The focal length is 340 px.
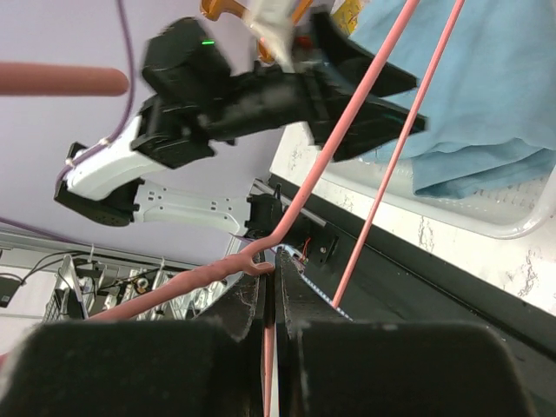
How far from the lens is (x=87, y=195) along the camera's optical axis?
48.6 cm

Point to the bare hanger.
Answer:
[350,113]

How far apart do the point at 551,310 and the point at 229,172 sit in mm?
749

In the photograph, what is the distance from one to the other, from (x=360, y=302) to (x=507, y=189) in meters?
0.267

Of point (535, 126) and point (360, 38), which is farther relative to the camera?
point (360, 38)

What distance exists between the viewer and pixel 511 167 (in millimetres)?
381

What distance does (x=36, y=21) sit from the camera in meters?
0.655

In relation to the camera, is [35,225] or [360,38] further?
[35,225]

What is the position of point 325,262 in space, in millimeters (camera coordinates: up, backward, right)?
(-100, -633, 91)

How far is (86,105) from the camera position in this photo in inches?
28.76

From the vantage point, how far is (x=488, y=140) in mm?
347

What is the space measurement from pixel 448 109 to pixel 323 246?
1.064 ft

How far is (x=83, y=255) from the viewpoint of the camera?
2.621 feet

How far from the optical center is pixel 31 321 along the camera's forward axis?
3.453m

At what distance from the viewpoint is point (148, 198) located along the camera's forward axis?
1.805ft

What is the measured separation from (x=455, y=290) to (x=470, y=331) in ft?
1.496

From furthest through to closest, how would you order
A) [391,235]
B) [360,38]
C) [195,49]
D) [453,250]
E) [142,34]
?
[142,34], [391,235], [360,38], [453,250], [195,49]

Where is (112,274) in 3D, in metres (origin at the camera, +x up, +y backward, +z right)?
(-0.162, -0.845, -0.410)
